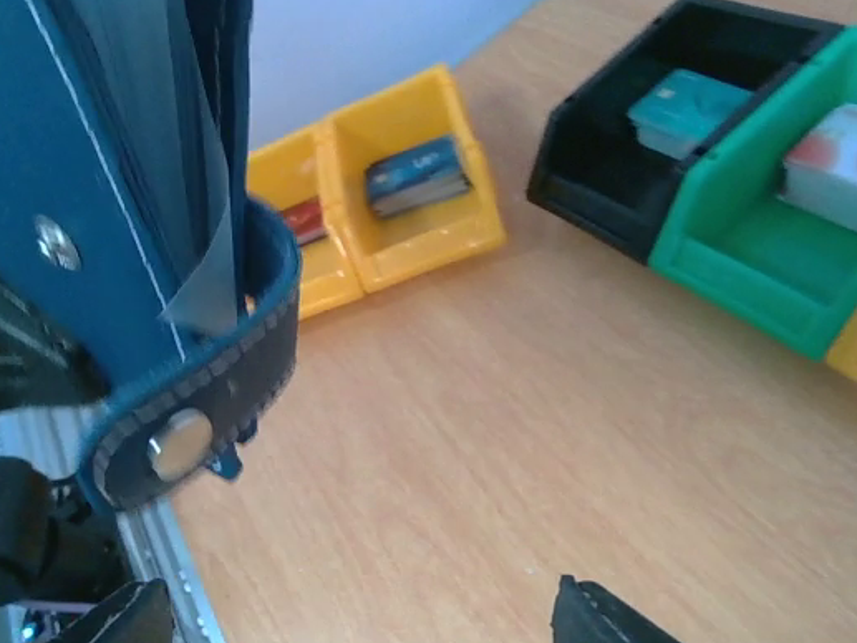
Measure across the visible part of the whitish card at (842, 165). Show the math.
Actual span ≈ 7.3 cm
Edges: (834, 222), (851, 105)
Span in the image = √((851 - 834)² + (222 - 105)²) = 118 px
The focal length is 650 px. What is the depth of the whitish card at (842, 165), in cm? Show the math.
Depth = focal length · actual span / span in the image = 650 · 7.3 / 118 = 40.2 cm
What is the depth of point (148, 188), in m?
0.09
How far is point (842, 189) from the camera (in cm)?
39.8
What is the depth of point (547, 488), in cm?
41.8
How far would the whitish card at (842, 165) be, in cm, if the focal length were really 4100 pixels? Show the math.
Depth = focal length · actual span / span in the image = 4100 · 7.3 / 118 = 253.6 cm
